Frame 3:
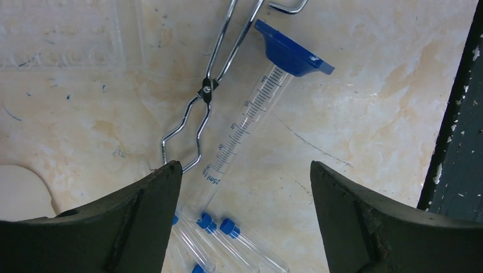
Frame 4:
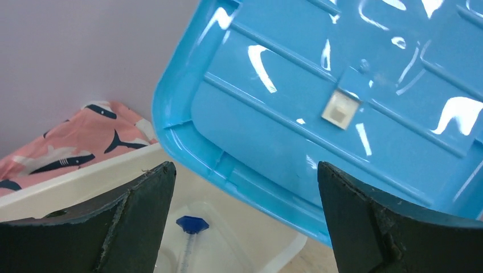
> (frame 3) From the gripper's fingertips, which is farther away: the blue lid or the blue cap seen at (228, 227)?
The blue cap.
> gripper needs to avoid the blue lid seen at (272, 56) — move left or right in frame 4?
Left.
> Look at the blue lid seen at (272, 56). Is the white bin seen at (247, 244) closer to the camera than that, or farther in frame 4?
Farther.
